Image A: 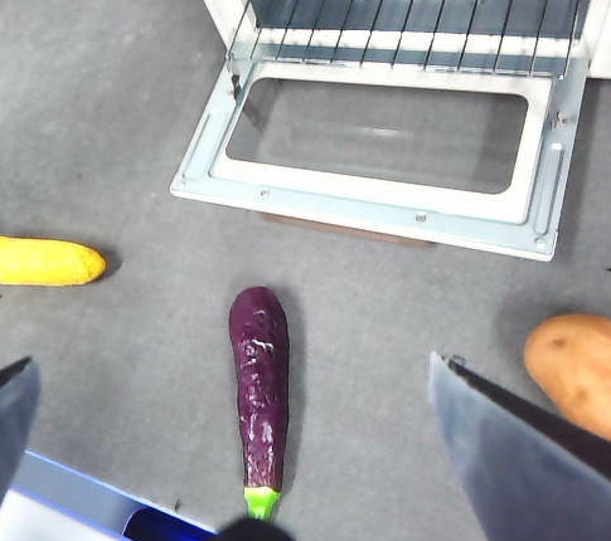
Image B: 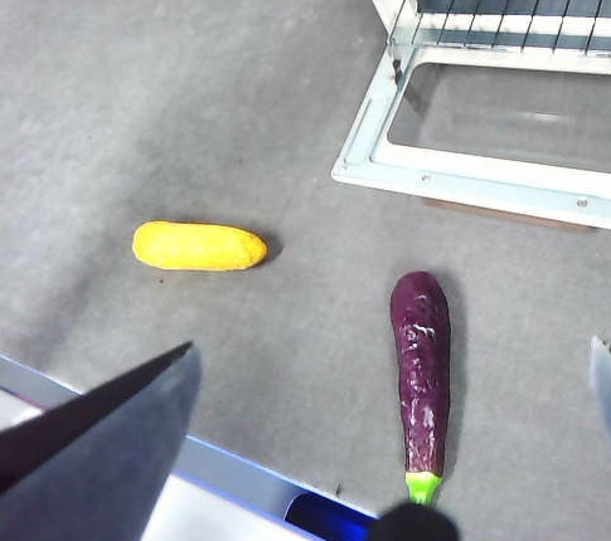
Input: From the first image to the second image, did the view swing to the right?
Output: No
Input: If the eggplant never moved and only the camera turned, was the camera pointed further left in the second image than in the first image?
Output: Yes
